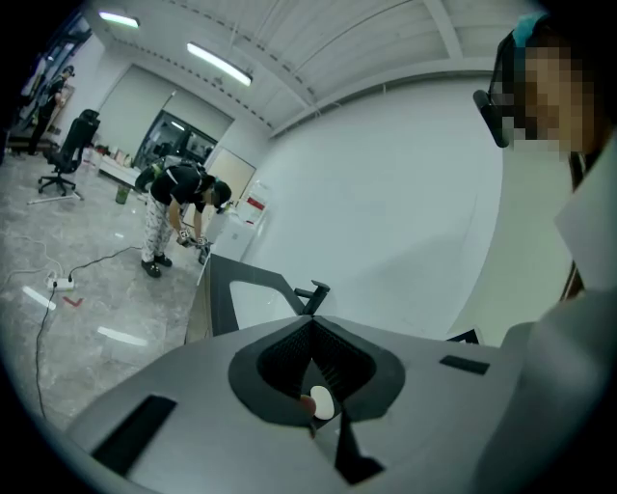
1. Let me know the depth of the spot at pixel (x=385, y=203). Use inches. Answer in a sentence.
Measured from the camera, the spot at pixel (x=385, y=203) is 24.4 in away.
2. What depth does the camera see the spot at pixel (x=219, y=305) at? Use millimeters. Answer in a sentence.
The z-distance from the camera to the spot at pixel (x=219, y=305) is 400 mm.
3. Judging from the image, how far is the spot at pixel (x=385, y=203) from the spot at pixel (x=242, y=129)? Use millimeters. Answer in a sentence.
The real-world distance between the spot at pixel (x=385, y=203) and the spot at pixel (x=242, y=129) is approximately 3602 mm.
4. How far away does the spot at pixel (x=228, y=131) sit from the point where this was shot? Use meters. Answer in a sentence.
The distance from the camera to the spot at pixel (x=228, y=131) is 2.411 m.
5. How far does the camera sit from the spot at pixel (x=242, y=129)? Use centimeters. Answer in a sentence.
The spot at pixel (x=242, y=129) appears at a camera distance of 256.4 cm.
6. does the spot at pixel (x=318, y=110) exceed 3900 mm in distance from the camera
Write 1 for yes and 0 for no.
0
